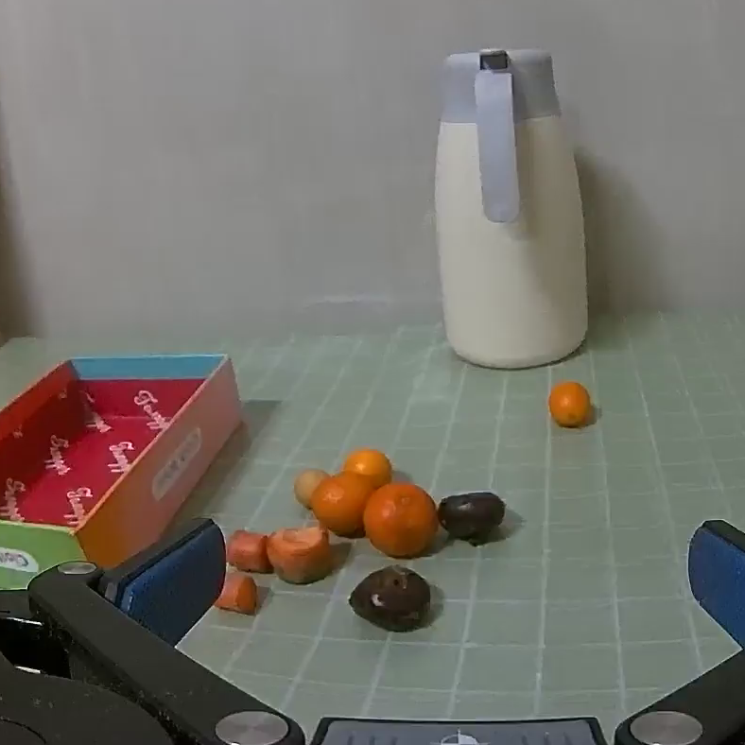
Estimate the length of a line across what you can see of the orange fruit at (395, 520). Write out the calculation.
Actual size ≈ 4.1 cm
Edge pixels: (364, 520), (438, 520)
Size in pixels = 438 - 364 = 74 px
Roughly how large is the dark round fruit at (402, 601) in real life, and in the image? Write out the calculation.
Actual size ≈ 3.6 cm
Edge pixels: (361, 581), (427, 614)
Size in pixels = √((427 - 361)² + (614 - 581)²) = 74 px
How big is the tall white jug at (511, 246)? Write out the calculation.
Actual size ≈ 25.9 cm
Edge pixels: (498, 50), (519, 367)
Size in pixels = √((519 - 498)² + (367 - 50)²) = 318 px
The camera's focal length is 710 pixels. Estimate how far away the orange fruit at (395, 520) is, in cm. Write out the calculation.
Depth = focal length · actual size / size in pixels = 710 · 4.1 / 74 = 39.3 cm
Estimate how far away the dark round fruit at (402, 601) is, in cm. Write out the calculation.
Depth = focal length · actual size / size in pixels = 710 · 3.6 / 74 = 34.5 cm
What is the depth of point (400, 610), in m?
0.327
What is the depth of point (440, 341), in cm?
67.7
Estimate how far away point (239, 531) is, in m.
0.384
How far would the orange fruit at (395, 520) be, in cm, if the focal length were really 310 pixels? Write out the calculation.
Depth = focal length · actual size / size in pixels = 310 · 4.1 / 74 = 17.2 cm
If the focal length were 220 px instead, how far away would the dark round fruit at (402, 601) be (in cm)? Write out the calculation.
Depth = focal length · actual size / size in pixels = 220 · 3.6 / 74 = 10.7 cm
